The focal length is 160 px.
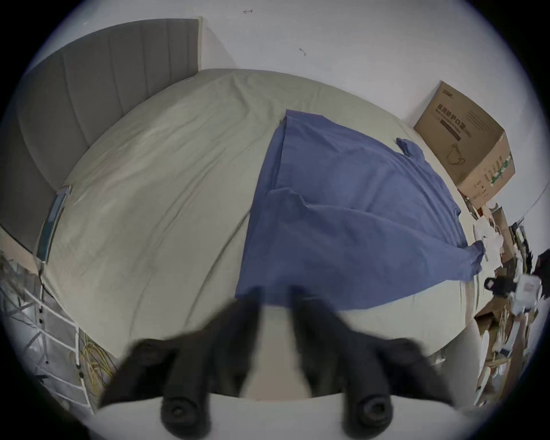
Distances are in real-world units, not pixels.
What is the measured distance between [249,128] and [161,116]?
0.238 m

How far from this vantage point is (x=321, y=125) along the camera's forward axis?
1.092 feet

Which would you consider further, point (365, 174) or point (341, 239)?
point (365, 174)

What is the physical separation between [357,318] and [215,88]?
0.675 m

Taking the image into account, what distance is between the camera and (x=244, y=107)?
0.329 meters

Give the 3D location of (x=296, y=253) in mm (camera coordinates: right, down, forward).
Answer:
(22, 34, 164)

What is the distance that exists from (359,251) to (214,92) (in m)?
0.553

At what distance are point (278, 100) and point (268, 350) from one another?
1.735ft

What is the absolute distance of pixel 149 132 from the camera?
0.241m

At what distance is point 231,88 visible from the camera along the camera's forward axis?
1.324 ft

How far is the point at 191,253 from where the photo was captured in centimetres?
15.2

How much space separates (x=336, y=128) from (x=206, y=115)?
308 millimetres

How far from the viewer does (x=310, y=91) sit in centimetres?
50.8

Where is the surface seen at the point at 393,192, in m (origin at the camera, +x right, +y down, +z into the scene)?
(0.236, -0.057, 0.267)

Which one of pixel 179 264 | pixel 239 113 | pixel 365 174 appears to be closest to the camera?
pixel 179 264

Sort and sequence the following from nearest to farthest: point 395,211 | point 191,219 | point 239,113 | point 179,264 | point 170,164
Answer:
point 179,264, point 191,219, point 170,164, point 395,211, point 239,113

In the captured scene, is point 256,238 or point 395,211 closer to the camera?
point 256,238

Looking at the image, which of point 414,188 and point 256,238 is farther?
point 414,188

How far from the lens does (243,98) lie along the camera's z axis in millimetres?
359

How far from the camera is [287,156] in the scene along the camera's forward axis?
250mm

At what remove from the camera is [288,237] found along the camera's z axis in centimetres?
17.2

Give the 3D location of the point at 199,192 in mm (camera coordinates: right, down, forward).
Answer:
(-95, -36, 190)

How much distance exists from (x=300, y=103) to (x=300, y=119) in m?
0.131
